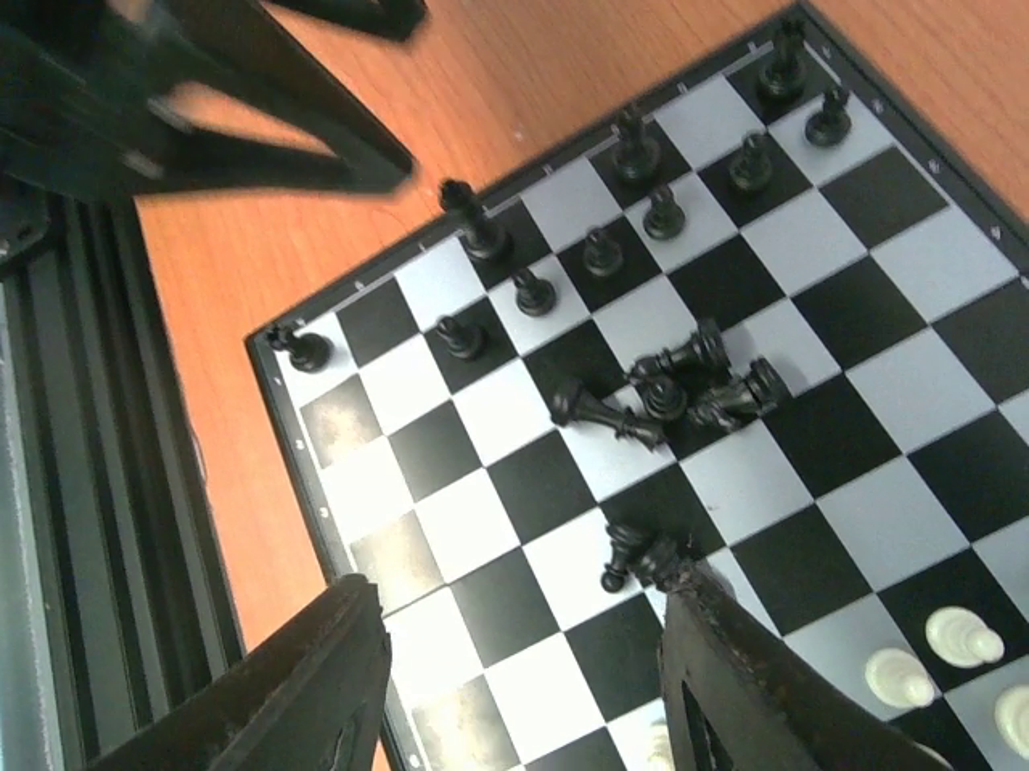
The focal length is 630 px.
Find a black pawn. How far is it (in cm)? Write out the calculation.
Location: (666, 217)
Opposite edges: (643, 223), (678, 206)
Span in the image = √((678 − 643)² + (223 − 206)²) = 39 px
Actual span ≈ 1.4 cm
Depth = focal length × actual span / span in the image = 630 × 1.4 / 39 = 22.6 cm
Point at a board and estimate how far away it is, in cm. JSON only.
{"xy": [865, 506], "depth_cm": 19.9}
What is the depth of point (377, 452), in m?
0.25
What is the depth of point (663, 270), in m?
0.24
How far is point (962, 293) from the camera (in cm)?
20.8
